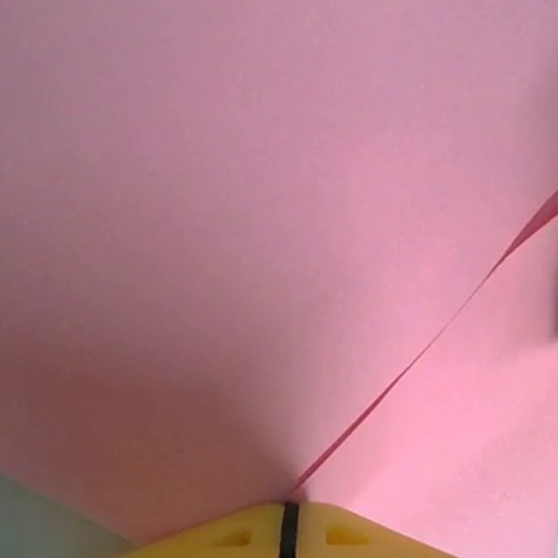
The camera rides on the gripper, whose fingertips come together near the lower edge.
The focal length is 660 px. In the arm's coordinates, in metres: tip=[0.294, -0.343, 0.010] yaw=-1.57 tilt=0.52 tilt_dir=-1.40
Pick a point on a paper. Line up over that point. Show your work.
Paper: at (174, 190)
Where the gripper would land: (286, 534)
Offset right in the image ≈ -0.014 m
Offset up in the image ≈ 0.052 m
Image right, in the arm's axes = (cos(yaw), sin(yaw)) = (cos(-1.57), sin(-1.57)) = (0.001, -1.000)
Image up, in the arm's axes = (-sin(yaw), cos(yaw)) = (1.000, 0.001)
Move = offset right · image right + offset up · image up = -0.014 · (0.001, -1.000) + 0.052 · (1.000, 0.001) = (0.052, 0.014) m
Goal = tip + move = (0.294, -0.343) + (0.052, 0.014) = (0.346, -0.329) m
Distance to move = √(0.052² + 0.014²) = 0.054 m
Lined up before moving (within 0.02 m)? 0.054 ≥ 0.02, so no
